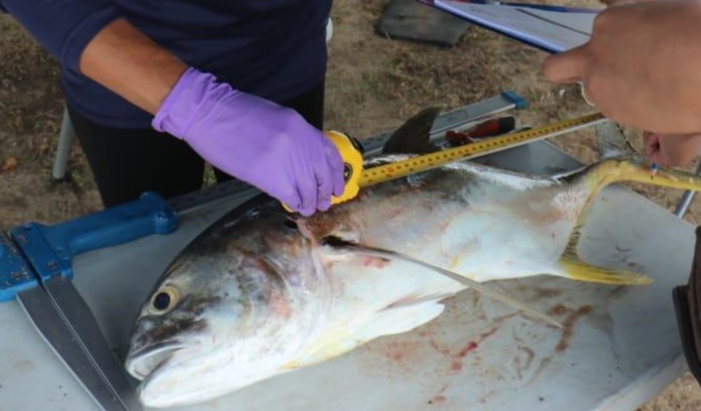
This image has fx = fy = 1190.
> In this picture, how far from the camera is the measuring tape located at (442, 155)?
Roughly 117.3 cm.
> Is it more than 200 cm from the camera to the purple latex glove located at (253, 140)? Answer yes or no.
No
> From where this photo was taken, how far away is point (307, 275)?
Close to 107.2 cm.
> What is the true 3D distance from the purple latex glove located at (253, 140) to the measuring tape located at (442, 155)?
Around 20.2 cm, point to point.
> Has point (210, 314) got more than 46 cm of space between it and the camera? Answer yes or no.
Yes
